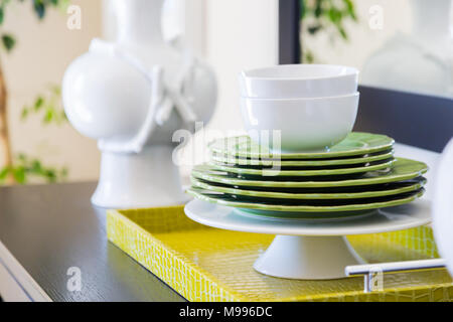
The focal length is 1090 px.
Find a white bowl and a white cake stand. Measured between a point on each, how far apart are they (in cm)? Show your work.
White bowl: pixel (299, 82), depth ≈ 129.5 cm
White cake stand: pixel (310, 237), depth ≈ 135.9 cm
Difference across the image ≈ 19.1 cm
Depth difference = 135.9 - 129.5 = 6.4 cm
Total distance = √(difference across the image² + depth difference²) = √(19.1² + 6.4²) = 20.1 cm
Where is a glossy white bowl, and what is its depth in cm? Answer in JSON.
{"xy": [300, 121], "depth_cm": 130.2}
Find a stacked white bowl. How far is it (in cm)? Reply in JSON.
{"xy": [300, 105], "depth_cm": 129.7}
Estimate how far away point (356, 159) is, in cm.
129.9
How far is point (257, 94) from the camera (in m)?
1.316
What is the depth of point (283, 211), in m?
1.314
